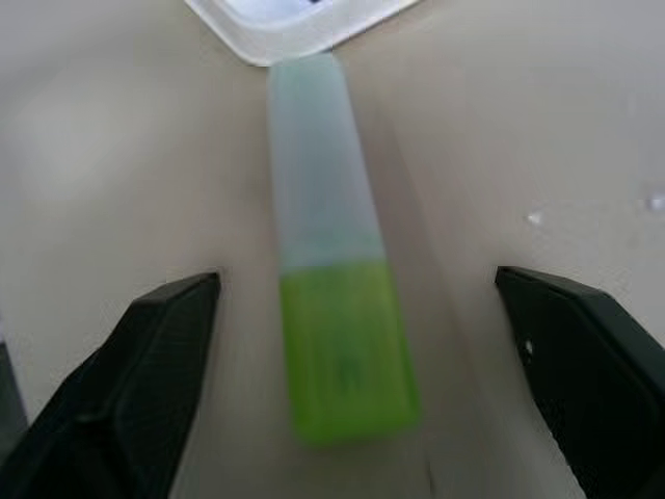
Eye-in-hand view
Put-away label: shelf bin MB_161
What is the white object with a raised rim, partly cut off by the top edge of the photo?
A white tray or shallow container
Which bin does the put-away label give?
MB_161
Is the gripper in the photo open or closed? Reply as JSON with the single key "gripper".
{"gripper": "open"}
Looking at the green marker near (329, 270), how wide is it?
2.5 centimetres.
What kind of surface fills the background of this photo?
It is a smooth, plain, light greyish-beige surface.
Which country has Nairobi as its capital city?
Kenya
